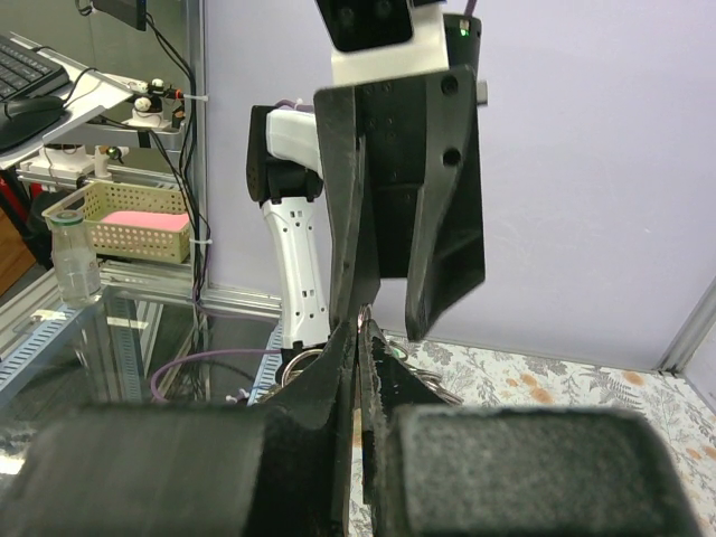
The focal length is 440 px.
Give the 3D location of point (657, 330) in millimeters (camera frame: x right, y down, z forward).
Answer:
(627, 121, 921)

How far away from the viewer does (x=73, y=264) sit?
73.8 cm

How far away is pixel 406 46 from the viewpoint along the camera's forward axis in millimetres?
206

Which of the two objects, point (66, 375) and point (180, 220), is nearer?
point (66, 375)

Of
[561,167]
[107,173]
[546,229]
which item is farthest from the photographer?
[107,173]

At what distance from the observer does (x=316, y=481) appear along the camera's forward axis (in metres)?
0.052

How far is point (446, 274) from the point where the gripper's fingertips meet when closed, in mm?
75

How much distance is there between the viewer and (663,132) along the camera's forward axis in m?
0.720

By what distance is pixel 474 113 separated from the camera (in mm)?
194

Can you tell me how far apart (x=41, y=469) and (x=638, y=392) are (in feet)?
3.269

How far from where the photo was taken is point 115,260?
93.0 cm

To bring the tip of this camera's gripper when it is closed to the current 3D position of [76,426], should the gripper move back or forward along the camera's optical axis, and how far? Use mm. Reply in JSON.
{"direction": "back", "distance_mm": 116}

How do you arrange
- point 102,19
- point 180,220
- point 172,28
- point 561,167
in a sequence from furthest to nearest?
point 102,19 → point 180,220 → point 561,167 → point 172,28

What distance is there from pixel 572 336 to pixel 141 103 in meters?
1.667

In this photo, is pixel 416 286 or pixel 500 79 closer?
pixel 416 286

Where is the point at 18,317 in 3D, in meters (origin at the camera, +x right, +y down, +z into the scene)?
(-0.581, 0.074, 0.732)

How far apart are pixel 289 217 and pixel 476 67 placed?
1.109ft

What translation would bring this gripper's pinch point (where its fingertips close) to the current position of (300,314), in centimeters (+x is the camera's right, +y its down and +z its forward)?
(-7.7, 3.4, 40.8)

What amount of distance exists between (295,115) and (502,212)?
471 millimetres

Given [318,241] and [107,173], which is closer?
[318,241]

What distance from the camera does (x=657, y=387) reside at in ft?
2.796

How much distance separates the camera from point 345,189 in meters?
0.196

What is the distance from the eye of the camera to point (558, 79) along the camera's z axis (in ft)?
2.253

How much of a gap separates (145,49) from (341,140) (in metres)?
2.368

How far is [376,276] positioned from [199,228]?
0.671 m

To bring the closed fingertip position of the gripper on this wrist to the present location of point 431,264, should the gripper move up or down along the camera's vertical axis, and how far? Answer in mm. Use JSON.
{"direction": "up", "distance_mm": 22}

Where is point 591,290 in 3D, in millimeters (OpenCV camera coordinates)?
(461, 34, 875)
